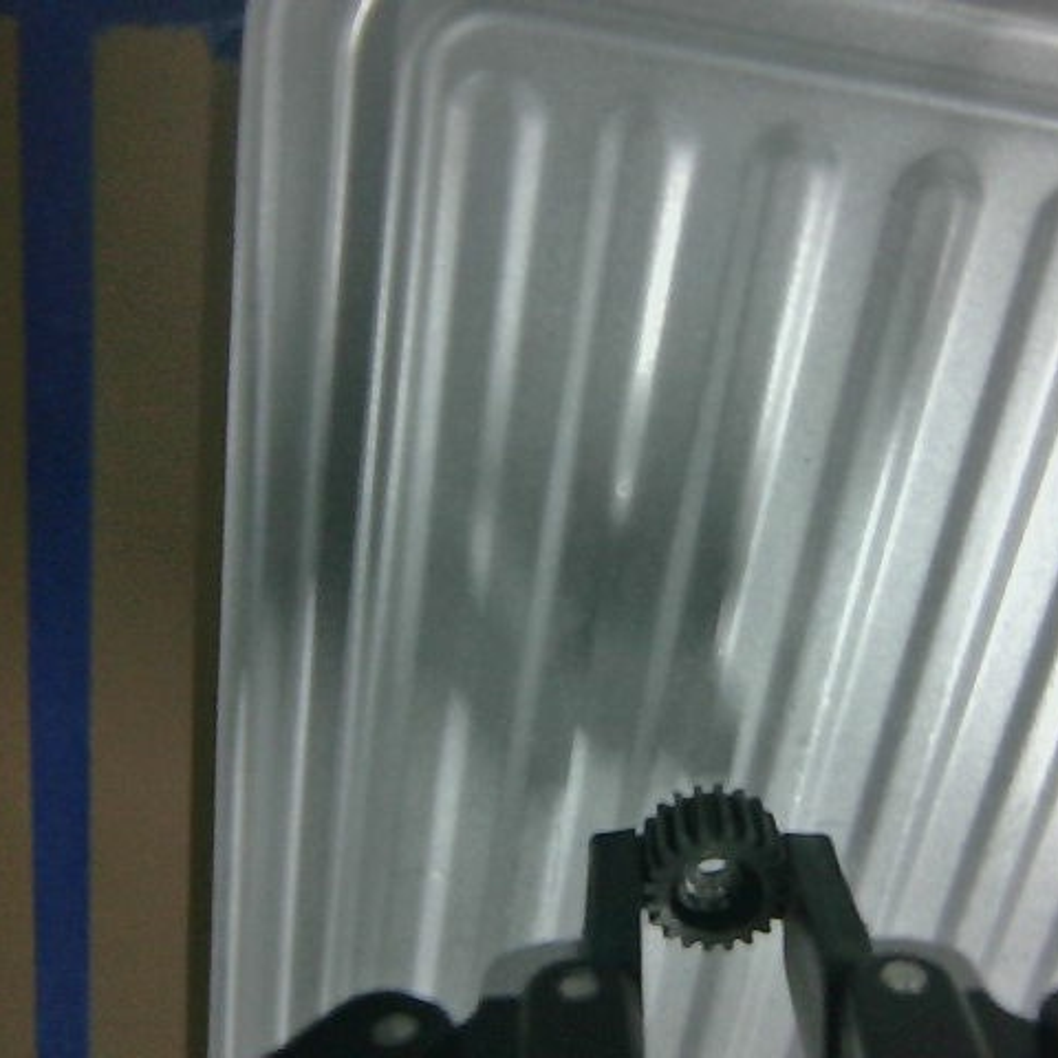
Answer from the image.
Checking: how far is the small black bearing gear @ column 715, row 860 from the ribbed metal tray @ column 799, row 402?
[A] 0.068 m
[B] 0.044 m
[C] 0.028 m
A
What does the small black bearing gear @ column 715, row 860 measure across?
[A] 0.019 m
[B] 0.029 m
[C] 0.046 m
A
